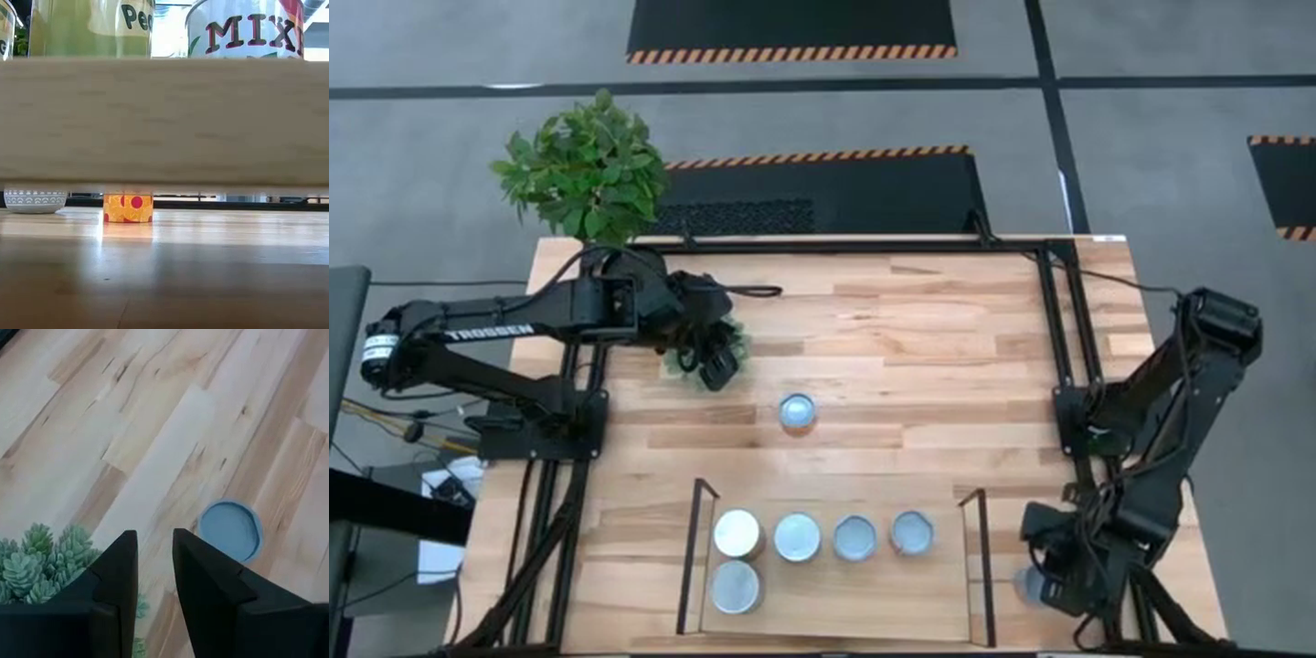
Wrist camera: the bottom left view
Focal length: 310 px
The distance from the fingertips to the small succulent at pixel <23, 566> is four inches.
